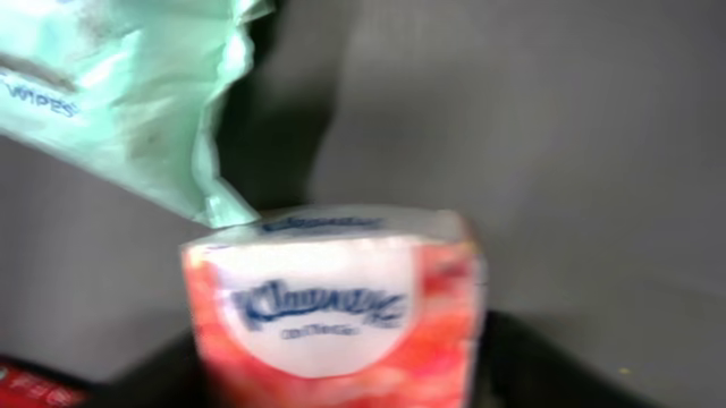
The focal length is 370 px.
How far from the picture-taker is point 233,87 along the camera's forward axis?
8.0cm

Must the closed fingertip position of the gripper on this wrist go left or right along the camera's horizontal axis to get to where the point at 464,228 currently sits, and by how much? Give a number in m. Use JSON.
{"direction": "right", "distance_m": 0.024}

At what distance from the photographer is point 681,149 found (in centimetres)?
7.6

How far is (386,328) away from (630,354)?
0.230 feet

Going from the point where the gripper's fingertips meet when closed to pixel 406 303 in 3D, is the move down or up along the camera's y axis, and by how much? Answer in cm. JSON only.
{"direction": "up", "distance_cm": 1.7}

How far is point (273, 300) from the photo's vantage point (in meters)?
0.063

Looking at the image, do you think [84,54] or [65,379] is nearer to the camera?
[84,54]

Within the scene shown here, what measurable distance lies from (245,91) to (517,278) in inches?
2.99

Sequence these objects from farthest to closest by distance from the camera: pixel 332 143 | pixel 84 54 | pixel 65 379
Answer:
pixel 65 379, pixel 332 143, pixel 84 54

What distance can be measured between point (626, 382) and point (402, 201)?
7.6 cm

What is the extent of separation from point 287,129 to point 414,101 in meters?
0.028

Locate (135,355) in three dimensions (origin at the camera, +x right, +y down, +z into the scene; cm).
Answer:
(-6.4, 4.2, 10.2)

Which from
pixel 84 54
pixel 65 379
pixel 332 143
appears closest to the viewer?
pixel 84 54

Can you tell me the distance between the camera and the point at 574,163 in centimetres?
7.9

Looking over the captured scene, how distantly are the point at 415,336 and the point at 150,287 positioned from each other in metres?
0.072

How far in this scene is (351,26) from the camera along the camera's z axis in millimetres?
74

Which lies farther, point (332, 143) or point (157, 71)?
point (332, 143)

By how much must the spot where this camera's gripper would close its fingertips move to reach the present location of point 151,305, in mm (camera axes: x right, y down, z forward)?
(-56, -7, 2)

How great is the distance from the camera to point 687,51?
0.229 feet

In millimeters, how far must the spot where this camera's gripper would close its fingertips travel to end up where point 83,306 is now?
76

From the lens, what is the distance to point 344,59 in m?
0.076

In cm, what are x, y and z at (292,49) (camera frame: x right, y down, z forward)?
(-1.5, -3.2, 7.6)

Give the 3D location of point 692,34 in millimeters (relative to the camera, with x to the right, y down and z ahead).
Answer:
(62, -32, 69)

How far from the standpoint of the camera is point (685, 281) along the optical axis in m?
0.085

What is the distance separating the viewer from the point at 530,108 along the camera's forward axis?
0.249 ft

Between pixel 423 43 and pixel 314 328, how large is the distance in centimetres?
5.9

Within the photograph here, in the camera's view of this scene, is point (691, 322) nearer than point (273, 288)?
No
